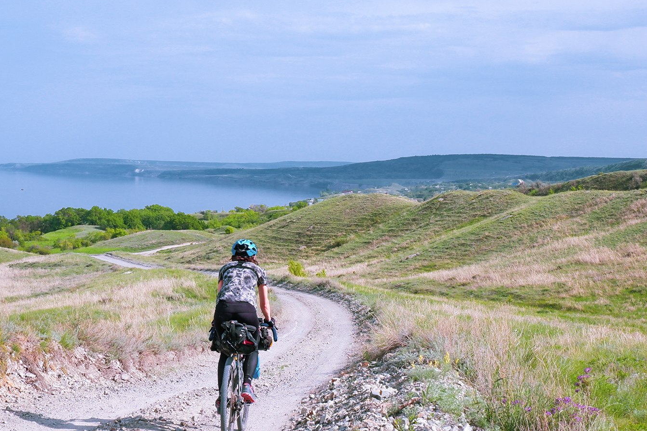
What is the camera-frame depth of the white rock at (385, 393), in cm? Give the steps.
Edges: (371, 388), (395, 394)
Physical span across the line of sight ≈ 34.3 cm
Span in the image = sqrt((395 - 371)^2 + (394 - 388)^2) = 25 px
Focal length ≈ 550 px
Depth = focal length * physical span / span in the image = 550 * 34.3 / 25 = 754.6 cm
